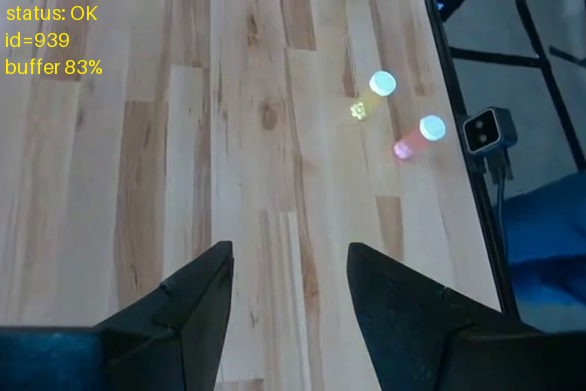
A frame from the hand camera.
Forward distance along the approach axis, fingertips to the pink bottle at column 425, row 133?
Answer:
It's 10.6 inches.
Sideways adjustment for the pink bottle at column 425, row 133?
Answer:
Estimate: 6.1 inches right.
